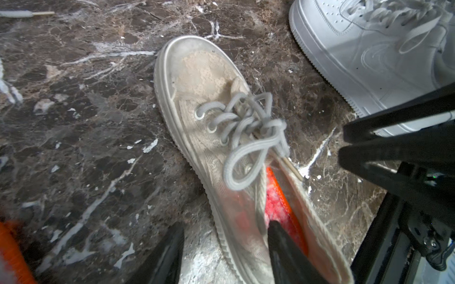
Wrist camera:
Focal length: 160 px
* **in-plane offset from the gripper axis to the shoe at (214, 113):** Left 0.8 cm, up 4.4 cm.
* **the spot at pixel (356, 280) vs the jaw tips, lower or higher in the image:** Lower.
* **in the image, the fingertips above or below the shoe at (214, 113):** Below.
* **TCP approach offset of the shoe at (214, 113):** 6.7 cm.
